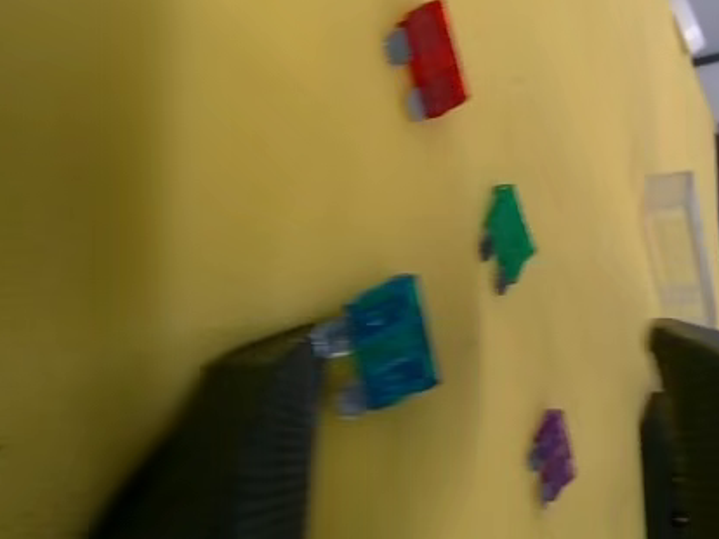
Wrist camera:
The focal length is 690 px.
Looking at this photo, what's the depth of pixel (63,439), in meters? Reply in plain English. From the lens, pixel (63,439) is about 0.063 m away.
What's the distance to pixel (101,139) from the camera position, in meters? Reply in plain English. Pixel (101,139) has a depth from the camera of 0.069 m.
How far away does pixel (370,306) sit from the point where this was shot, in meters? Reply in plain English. As far as I can tell, pixel (370,306) is 0.100 m from the camera.
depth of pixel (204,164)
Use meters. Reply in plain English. The depth at pixel (204,164) is 0.081 m.
